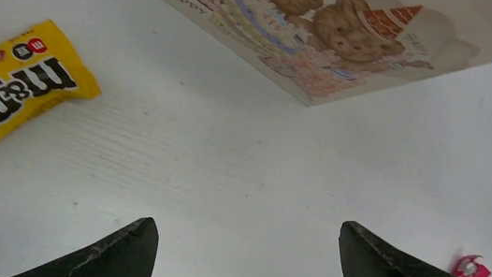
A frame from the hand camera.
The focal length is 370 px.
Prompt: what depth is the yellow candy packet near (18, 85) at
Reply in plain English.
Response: Depth: 24.0cm.

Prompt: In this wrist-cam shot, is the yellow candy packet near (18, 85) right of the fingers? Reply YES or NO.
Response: NO.

